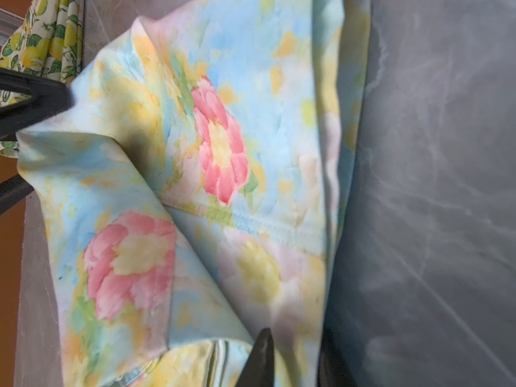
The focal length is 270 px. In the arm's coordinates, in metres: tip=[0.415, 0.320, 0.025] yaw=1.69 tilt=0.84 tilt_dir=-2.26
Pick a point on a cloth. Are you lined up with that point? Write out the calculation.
Cloth: pixel (189, 174)
Spot straight below the gripper: (292, 341)
Gap right in the picture ≈ -0.063 m
Gap up in the picture ≈ 0.061 m
Picture right, in the arm's axes = (cos(yaw), sin(yaw)) = (cos(1.69), sin(1.69)) = (-0.119, 0.993)
Picture up, in the arm's axes = (-sin(yaw), cos(yaw)) = (-0.993, -0.119)
Move = gap right × picture right + gap up × picture up = -0.063 × (-0.119, 0.993) + 0.061 × (-0.993, -0.119) = (-0.053, -0.070) m
Target = tip + move = (0.415, 0.320) + (-0.053, -0.070) = (0.362, 0.250) m
Distance to move = √((-0.053)² + (-0.070)²) = 0.088 m
Lined up (within 0.02 m)? 0.088 ≥ 0.02, so no
